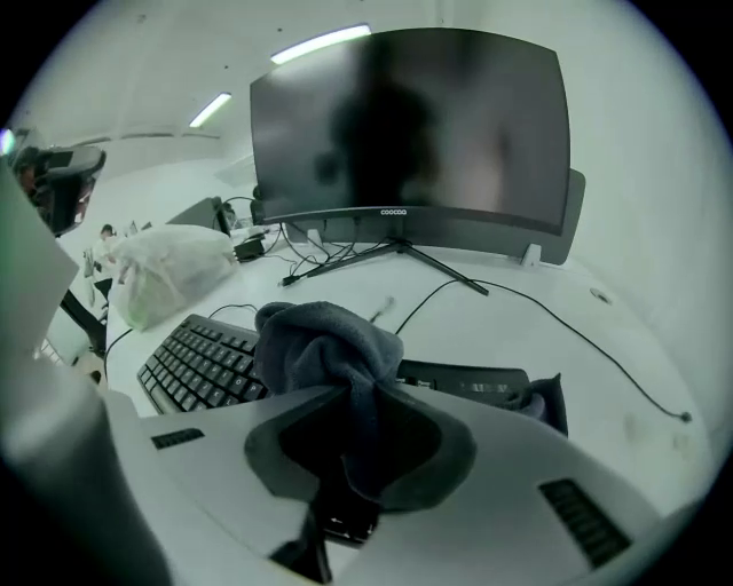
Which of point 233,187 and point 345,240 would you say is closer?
point 345,240

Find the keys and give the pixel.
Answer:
(202,364)

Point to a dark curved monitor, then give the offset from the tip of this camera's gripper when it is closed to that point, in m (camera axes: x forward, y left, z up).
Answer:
(411, 137), offset (0.101, -0.075, 0.297)

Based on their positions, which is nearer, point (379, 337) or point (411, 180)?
point (379, 337)

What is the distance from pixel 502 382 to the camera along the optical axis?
0.369 feet

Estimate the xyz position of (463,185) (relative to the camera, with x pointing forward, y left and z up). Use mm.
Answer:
(223, -150, 173)

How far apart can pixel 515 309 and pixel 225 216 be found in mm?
1005

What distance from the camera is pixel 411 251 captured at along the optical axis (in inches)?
14.48

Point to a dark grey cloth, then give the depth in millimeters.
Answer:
(321,340), 101 millimeters

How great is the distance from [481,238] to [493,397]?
0.381 metres

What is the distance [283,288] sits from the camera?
30.5 centimetres

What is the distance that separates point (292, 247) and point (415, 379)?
20.76 inches

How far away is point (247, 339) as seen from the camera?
0.163 meters

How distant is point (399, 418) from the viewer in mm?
77

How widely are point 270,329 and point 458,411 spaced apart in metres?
0.117

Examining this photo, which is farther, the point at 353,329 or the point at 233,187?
the point at 233,187

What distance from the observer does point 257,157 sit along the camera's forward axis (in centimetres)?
28.1

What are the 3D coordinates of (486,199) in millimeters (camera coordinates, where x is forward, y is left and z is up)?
(222, -188, 153)

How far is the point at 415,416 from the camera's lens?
6.8 centimetres

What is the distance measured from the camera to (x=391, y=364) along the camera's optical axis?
107mm
